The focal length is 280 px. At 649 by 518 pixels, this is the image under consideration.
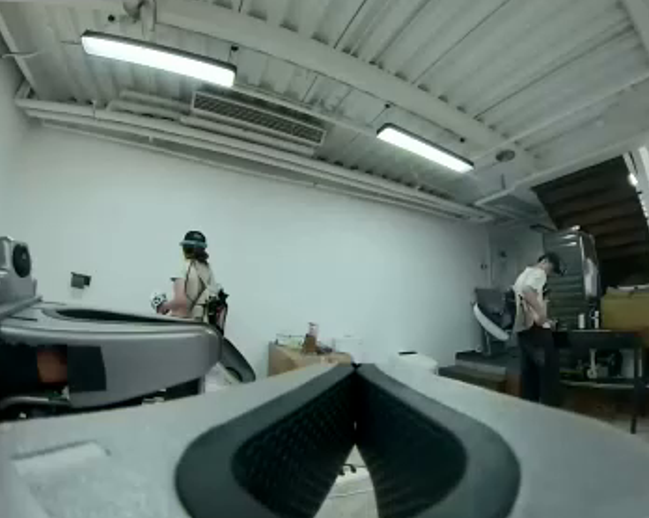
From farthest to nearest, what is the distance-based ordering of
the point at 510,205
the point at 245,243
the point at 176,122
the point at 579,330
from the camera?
the point at 510,205, the point at 245,243, the point at 176,122, the point at 579,330

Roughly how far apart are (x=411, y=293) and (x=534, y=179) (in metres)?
2.217

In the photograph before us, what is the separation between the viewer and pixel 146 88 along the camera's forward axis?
2262 millimetres

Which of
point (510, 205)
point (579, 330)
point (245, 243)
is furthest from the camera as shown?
point (510, 205)

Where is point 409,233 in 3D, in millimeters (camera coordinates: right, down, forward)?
(1203, -349, 3874)

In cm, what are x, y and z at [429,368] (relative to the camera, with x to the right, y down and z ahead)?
(116.9, 127.1, 301.3)

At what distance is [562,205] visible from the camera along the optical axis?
3142mm

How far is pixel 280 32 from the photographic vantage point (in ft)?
5.176

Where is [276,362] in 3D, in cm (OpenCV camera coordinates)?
(-46.1, 98.8, 266.3)

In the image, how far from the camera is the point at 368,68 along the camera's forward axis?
184.5cm

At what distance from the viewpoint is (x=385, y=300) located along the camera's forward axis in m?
3.553

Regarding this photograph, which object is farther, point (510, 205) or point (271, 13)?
point (510, 205)

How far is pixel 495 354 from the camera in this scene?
12.661 ft

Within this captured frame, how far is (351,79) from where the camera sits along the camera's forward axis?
1.826 m

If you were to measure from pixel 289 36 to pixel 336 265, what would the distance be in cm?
240.9

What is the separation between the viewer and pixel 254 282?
296.9 cm

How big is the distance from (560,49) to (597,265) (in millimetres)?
2639

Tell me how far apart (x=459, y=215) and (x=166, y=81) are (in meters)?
4.213

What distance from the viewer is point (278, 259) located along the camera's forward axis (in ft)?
10.173

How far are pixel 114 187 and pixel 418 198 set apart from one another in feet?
11.578

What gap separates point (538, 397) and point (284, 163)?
332.4 cm

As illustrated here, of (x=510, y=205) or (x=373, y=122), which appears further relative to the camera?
(x=510, y=205)

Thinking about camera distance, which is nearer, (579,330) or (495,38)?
(495,38)
